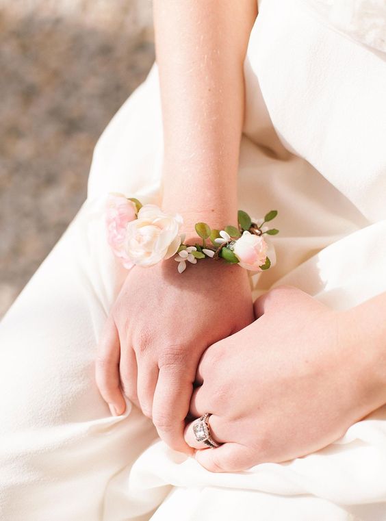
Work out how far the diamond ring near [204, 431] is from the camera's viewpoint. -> The estimated depth of the diamond ring near [204, 431] from the camera is 23.2 inches.
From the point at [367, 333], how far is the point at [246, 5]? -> Between the point at [367, 333] and the point at [246, 5], the distance is 10.6 inches.
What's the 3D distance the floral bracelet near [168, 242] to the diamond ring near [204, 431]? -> The distance from the floral bracelet near [168, 242] to the diamond ring near [204, 431] is 5.0 inches.
